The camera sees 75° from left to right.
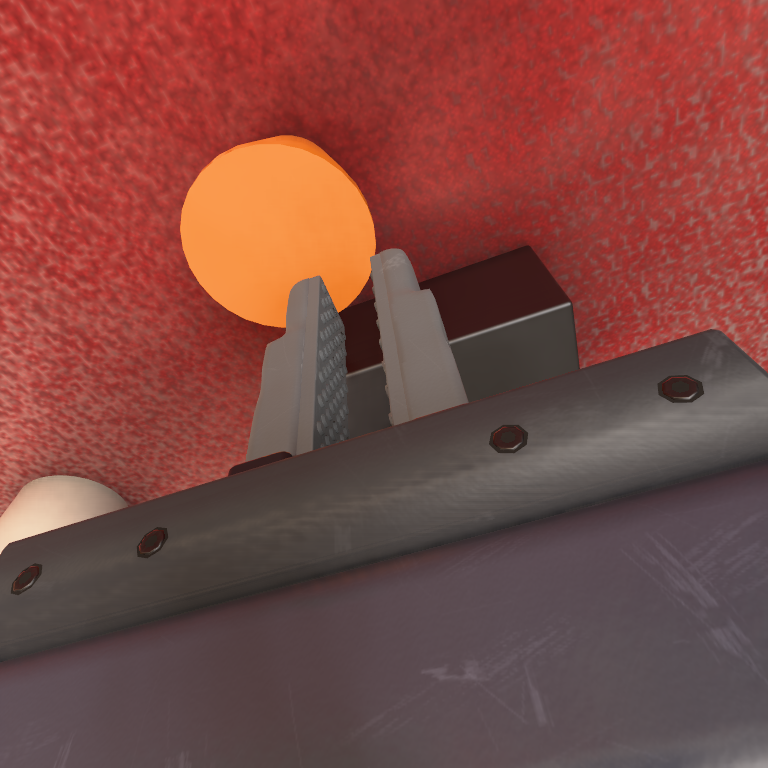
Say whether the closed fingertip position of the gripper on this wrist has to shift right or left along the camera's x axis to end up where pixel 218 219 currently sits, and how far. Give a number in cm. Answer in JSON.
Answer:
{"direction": "left", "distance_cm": 4.8}

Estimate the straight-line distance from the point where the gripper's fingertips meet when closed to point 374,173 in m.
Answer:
0.101

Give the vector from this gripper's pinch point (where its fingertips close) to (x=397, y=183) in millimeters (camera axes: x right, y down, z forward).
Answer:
(15, -65, 78)

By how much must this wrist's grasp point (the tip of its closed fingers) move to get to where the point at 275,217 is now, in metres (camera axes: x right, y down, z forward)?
(-0.029, -0.029, 0.018)

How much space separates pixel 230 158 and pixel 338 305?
0.063m

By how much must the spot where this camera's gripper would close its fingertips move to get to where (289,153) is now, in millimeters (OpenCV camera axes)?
(-22, -45, 6)

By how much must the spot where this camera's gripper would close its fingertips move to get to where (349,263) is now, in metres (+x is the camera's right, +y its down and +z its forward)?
(-0.004, -0.017, 0.031)

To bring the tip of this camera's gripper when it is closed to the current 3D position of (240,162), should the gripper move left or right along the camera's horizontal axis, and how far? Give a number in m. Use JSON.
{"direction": "left", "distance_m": 0.037}

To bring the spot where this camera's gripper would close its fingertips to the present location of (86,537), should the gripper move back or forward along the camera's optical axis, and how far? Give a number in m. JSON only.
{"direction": "back", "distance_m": 0.079}

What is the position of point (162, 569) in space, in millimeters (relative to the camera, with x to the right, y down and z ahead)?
(-29, 24, 65)

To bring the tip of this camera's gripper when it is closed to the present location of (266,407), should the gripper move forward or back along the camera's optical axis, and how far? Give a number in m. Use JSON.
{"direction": "back", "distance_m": 0.047}

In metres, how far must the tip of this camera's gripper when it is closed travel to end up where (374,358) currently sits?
0.075

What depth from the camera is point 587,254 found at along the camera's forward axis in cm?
26.2

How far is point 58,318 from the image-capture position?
260 millimetres

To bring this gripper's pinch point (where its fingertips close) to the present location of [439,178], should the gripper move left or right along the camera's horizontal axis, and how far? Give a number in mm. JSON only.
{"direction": "right", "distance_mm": 34}

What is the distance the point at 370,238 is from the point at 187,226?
0.063 m

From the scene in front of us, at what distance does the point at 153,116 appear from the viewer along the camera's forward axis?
0.206 metres

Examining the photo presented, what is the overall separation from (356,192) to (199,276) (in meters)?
0.065

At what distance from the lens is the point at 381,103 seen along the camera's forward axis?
0.210 m

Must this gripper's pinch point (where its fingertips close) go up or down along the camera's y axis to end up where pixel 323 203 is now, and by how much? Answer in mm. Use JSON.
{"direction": "up", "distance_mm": 33}
